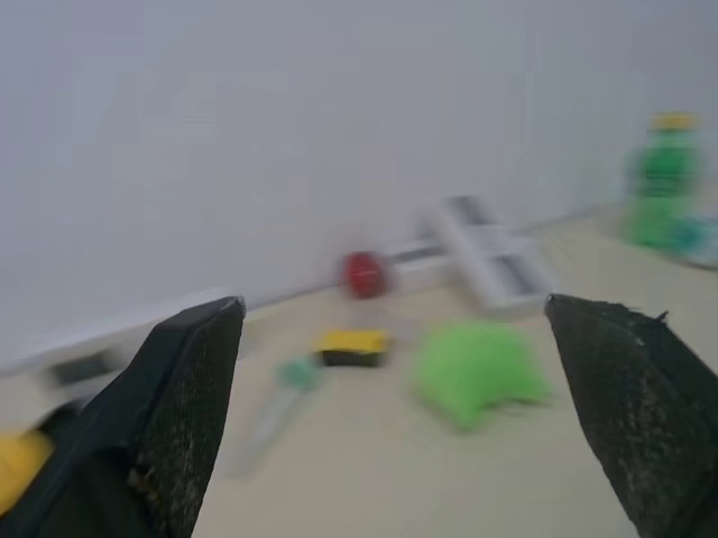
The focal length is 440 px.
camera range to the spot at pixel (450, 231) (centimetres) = 53
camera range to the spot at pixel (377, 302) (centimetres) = 55
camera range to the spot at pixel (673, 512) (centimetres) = 6
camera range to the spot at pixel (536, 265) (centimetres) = 49
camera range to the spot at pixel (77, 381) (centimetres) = 44
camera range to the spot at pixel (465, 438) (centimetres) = 34
